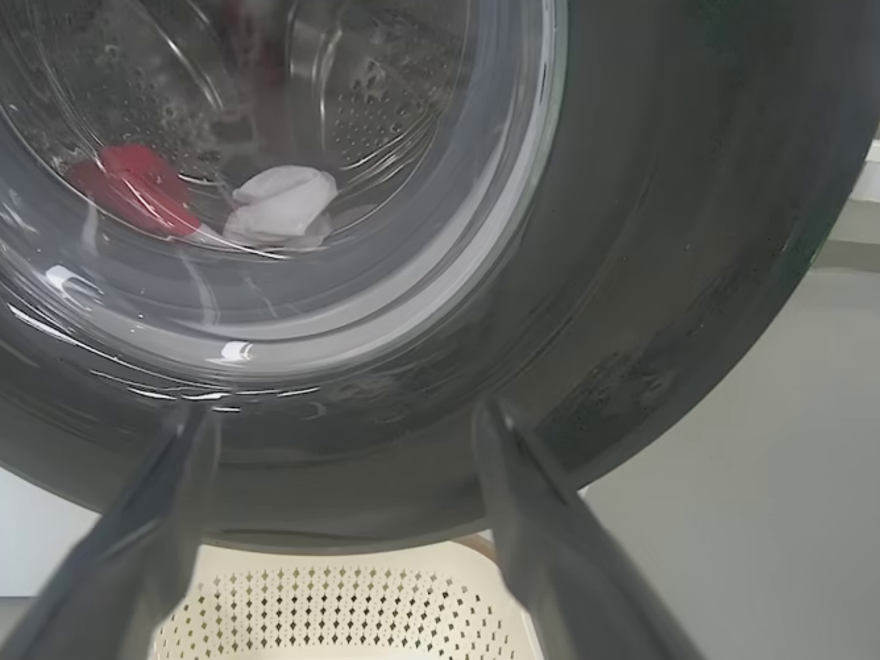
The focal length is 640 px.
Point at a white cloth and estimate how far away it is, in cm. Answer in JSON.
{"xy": [285, 195], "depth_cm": 45.8}
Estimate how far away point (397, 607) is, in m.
0.561
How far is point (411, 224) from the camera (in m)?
0.396
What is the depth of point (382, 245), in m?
0.408
